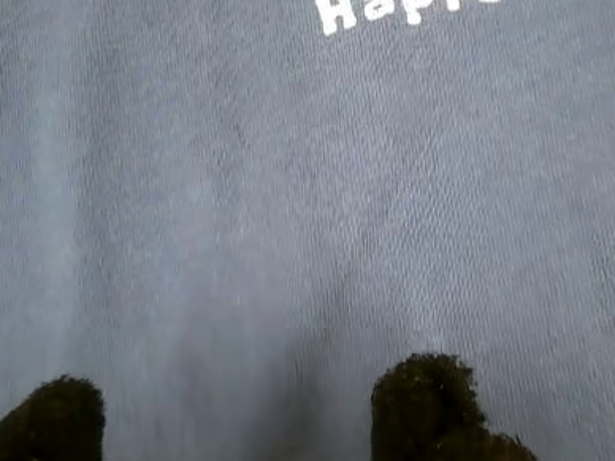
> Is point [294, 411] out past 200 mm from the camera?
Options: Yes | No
No
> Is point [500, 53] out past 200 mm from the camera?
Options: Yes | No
No
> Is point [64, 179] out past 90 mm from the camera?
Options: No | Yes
Yes
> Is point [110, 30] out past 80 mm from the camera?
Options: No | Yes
Yes
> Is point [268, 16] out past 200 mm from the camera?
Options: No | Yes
No
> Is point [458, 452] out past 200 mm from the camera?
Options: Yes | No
No
